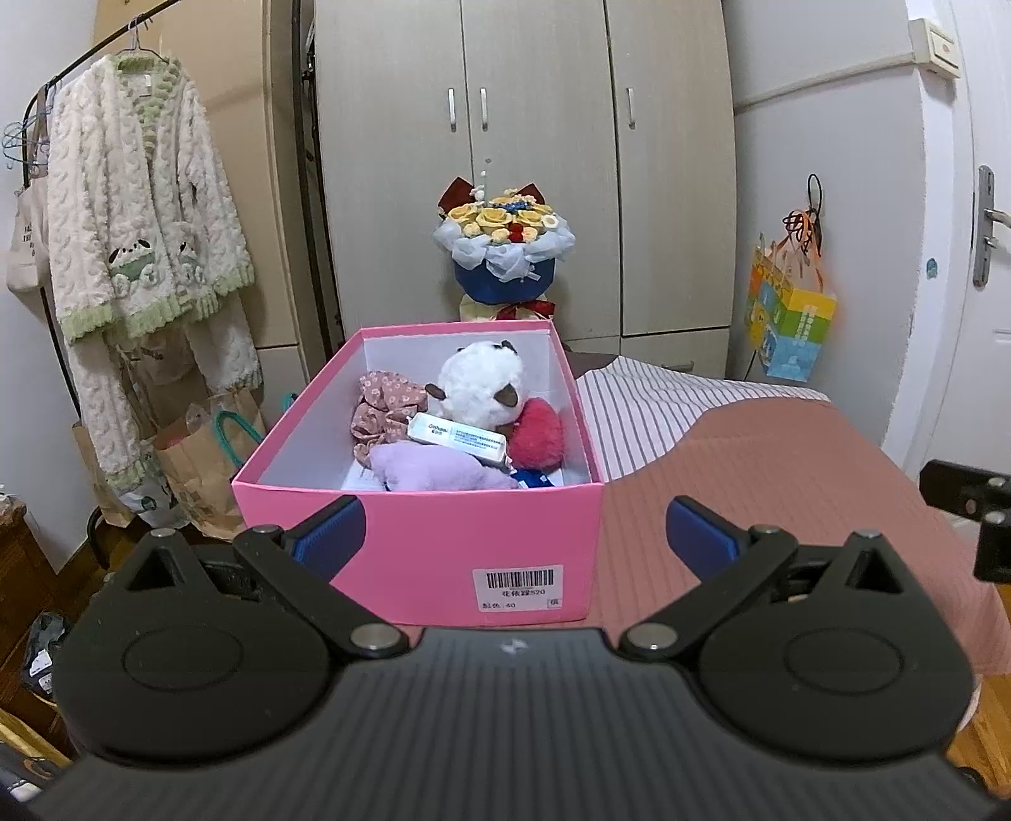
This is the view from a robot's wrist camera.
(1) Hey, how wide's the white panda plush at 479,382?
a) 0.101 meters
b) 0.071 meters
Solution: b)
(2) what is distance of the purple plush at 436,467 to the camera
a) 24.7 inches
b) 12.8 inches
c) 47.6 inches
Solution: b)
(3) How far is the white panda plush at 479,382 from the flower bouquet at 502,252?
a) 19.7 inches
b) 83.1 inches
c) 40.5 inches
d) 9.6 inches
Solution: a)
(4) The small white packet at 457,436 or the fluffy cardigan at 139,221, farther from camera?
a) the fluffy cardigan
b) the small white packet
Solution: a)
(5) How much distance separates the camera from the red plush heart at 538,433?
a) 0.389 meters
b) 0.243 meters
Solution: a)
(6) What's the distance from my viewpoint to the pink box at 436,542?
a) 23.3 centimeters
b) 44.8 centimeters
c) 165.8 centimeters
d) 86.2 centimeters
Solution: a)
